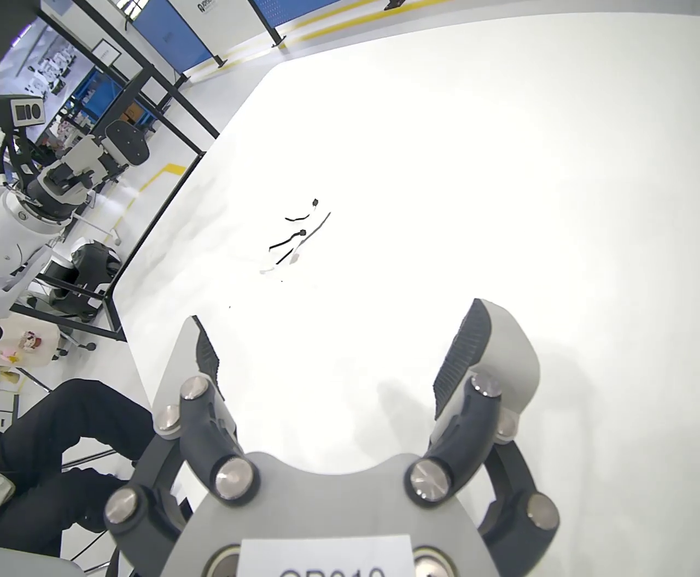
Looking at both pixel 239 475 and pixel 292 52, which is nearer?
pixel 239 475

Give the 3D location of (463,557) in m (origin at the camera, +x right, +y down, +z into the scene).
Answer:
(0.023, 0.051, 0.046)

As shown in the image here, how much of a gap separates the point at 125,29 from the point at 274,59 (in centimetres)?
256.2

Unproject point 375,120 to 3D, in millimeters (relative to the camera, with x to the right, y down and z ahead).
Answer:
(43, -200, 312)

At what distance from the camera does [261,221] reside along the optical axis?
0.340 m

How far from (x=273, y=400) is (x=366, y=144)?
0.941 ft

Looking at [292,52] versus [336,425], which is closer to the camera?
[336,425]

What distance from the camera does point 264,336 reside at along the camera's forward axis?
258 millimetres

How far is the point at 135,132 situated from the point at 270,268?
0.997 feet

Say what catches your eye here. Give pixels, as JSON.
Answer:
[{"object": "zip ties", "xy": [302, 233]}]

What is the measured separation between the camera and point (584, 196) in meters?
0.166

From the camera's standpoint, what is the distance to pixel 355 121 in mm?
333

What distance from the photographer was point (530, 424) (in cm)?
13.6

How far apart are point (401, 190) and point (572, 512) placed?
24.7 cm

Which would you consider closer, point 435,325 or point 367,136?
point 435,325

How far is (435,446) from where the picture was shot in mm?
66

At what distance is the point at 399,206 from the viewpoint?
241mm

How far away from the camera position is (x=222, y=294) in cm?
31.8
